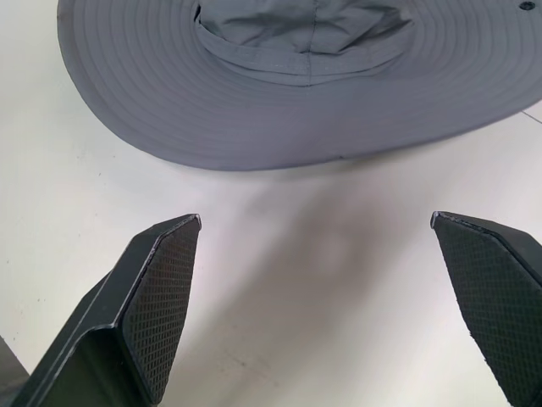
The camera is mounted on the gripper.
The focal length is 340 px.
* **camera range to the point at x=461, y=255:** 87 millimeters.
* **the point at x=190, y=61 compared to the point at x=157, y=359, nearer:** The point at x=157, y=359.
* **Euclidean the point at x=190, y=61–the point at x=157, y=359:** 174 millimeters.
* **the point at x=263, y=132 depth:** 175 millimeters.
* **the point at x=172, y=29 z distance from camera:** 204 millimeters.
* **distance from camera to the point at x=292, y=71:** 190 millimeters.
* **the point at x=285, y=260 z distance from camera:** 173 millimeters.
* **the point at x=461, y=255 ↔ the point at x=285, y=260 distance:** 97 millimeters.
